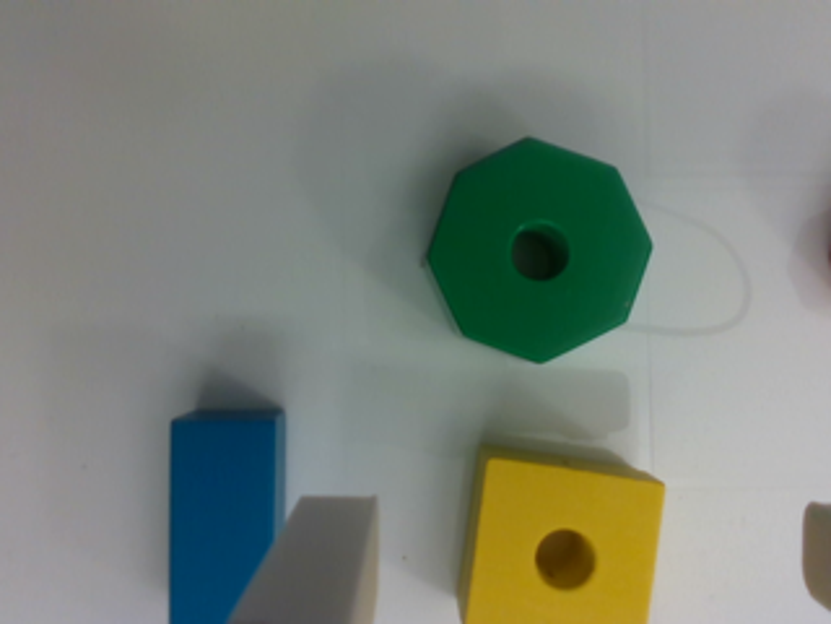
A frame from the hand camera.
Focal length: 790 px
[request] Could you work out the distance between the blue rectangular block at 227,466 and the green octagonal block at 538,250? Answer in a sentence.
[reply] I'd say 0.114 m.
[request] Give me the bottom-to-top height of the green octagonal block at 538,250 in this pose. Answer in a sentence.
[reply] It stands 0.030 m high.
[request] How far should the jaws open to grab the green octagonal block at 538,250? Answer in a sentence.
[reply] I'd estimate 0.059 m.
